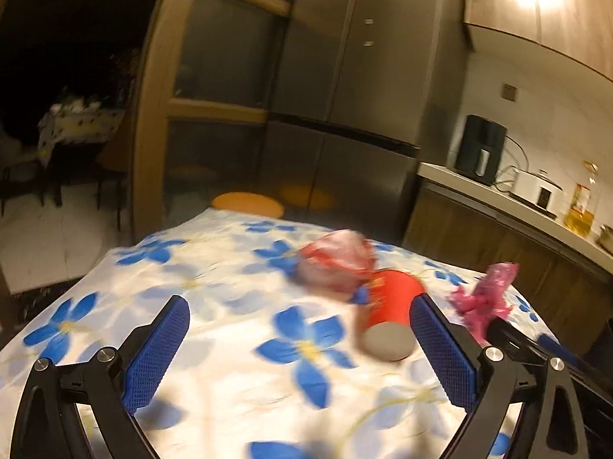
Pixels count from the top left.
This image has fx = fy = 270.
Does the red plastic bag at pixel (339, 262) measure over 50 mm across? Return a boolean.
true
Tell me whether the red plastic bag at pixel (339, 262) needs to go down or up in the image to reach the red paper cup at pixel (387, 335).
down
